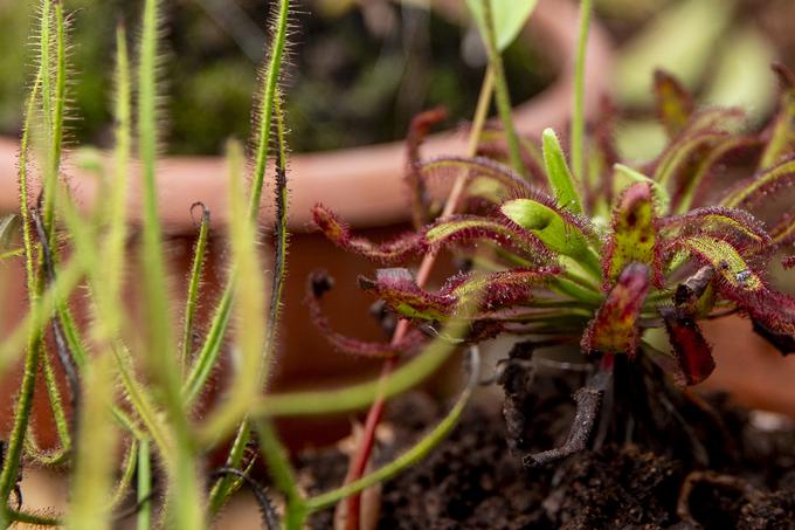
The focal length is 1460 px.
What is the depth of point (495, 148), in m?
0.32
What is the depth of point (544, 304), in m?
0.27
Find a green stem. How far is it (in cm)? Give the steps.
Location: (371, 387)
Edges: (254, 415), (464, 331)
Size in the image = sqrt((464 - 254)^2 + (415 - 331)^2) = 226 px
Real size: about 3.6 cm
Distance = focal length * real size / size in the image = 1460 * 3.6 / 226 = 23.3 cm
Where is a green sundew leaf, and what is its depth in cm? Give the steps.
Location: (243, 308)
Edges: (225, 434), (241, 146)
Size in the image = sqrt((241 - 225)^2 + (434 - 146)^2) = 288 px
Real size: about 3.9 cm
Distance = focal length * real size / size in the image = 1460 * 3.9 / 288 = 19.8 cm
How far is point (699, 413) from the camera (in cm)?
30.1
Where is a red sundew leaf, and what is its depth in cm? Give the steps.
Location: (455, 290)
Edges: (364, 288), (560, 269)
Size in the image = sqrt((560 - 364)^2 + (288 - 269)^2) = 197 px
Real size: about 3.4 cm
Distance = focal length * real size / size in the image = 1460 * 3.4 / 197 = 25.2 cm
